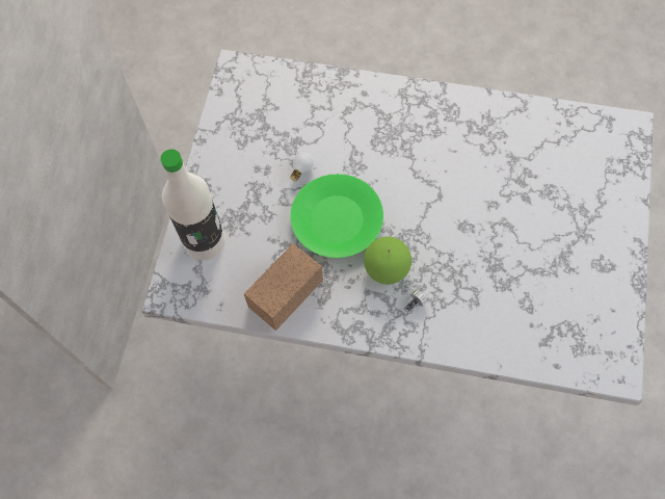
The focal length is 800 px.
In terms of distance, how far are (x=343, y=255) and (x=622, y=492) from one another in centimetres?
105.8

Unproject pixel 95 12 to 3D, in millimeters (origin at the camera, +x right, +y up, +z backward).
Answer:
(-477, 475, -1604)

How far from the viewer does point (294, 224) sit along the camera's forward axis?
56.73 inches

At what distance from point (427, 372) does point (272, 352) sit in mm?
411

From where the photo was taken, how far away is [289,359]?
83.01 inches

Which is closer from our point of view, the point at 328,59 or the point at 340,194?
the point at 340,194

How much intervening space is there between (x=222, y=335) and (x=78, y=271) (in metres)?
0.511

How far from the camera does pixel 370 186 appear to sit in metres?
1.467

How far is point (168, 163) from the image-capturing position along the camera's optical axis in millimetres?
1173

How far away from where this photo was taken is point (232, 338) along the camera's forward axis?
2134 mm

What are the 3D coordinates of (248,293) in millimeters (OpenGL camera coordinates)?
(-140, -74, -1338)

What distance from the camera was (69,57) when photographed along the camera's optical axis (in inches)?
60.01

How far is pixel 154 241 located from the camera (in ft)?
7.282

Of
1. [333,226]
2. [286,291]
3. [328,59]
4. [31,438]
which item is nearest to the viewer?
[286,291]

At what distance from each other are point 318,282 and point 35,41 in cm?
64.7

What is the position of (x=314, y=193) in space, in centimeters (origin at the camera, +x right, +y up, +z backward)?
(-3.4, 10.3, -147.4)

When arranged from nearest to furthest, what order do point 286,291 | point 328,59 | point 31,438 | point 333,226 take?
point 286,291 → point 333,226 → point 31,438 → point 328,59

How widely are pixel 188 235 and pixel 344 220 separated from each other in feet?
0.954

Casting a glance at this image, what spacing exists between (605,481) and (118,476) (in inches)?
47.55

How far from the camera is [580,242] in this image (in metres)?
1.437

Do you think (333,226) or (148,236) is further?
(148,236)

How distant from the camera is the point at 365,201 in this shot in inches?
57.76
